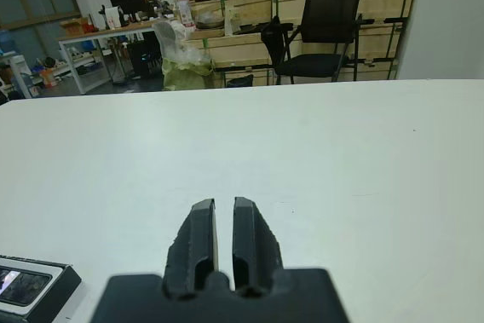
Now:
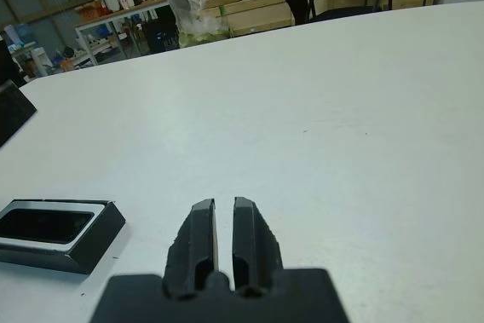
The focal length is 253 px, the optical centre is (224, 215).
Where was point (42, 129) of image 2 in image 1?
[12, 164]
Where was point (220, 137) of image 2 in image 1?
[177, 199]
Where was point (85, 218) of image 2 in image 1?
[44, 281]
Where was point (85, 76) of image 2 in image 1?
[62, 107]
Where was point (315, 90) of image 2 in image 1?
[264, 161]
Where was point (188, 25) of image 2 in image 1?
[172, 54]
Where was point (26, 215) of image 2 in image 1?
out of view
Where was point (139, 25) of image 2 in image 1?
[124, 43]
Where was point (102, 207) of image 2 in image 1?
[60, 270]
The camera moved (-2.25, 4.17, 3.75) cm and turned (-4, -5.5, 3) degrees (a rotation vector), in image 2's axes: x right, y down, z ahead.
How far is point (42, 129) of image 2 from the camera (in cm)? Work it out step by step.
Same point in image 1: (12, 164)
Lens distortion: small
With the camera's turn undone = (12, 164) rotated by (4, 5.5, -3) degrees = (45, 160)
Disparity in y = 160 − 129 = 31 px
Pixels from centre = 160 − 215 = -55 px
Depth = (focal length × move down − pixels from centre × move ahead) / disparity = (253 × 4.17 − (-55) × 3.75) / 31 = (1055.01 − (-206.25)) / 31 = 1261.26 / 31 = 40.7 cm
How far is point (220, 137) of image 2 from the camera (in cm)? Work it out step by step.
Same point in image 1: (177, 199)
Lens distortion: small
With the camera's turn undone = (177, 199) rotated by (4, 5.5, -3) degrees = (200, 183)
Disparity in y = 183 − 137 = 46 px
Pixels from centre = 183 − 215 = -32 px
Depth = (focal length × move down − pixels from centre × move ahead) / disparity = (253 × 4.17 − (-32) × 3.75) / 46 = (1055.01 − (-120)) / 46 = 1175.01 / 46 = 25.5 cm
